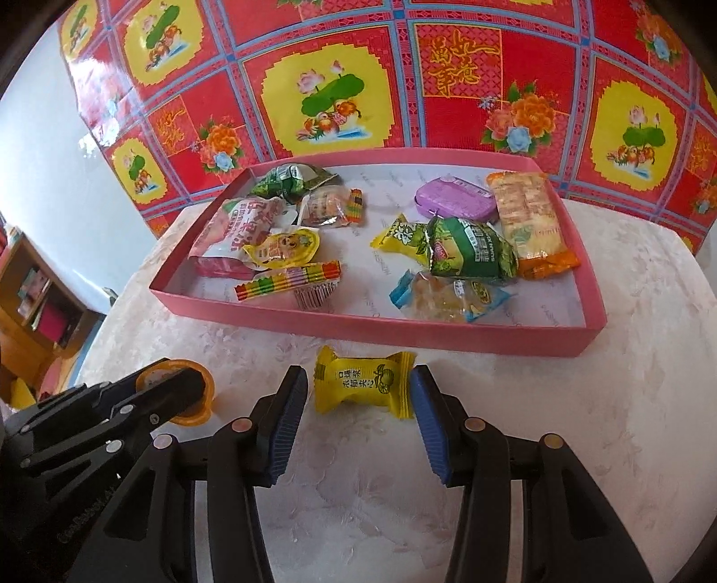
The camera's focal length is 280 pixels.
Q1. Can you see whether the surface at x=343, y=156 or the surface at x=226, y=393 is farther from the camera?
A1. surface at x=343, y=156

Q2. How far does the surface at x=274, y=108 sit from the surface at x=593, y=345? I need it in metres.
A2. 0.304

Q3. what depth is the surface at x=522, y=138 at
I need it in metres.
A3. 0.174

